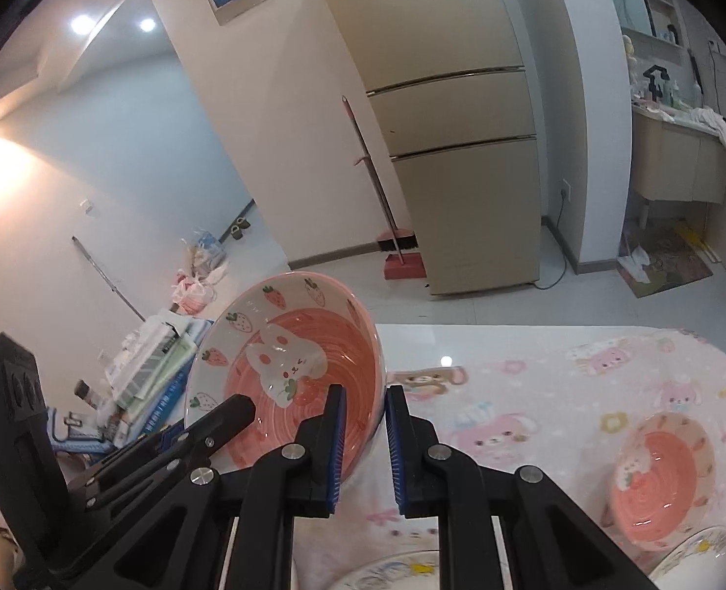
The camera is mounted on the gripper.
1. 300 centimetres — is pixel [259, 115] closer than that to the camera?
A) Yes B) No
A
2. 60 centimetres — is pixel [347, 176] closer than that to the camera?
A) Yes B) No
B
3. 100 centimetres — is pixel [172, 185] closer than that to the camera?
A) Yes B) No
B
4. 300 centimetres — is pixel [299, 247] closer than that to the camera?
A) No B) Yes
B
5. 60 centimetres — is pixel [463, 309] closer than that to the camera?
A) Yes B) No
B
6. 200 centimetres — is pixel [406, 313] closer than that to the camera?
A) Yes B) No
A
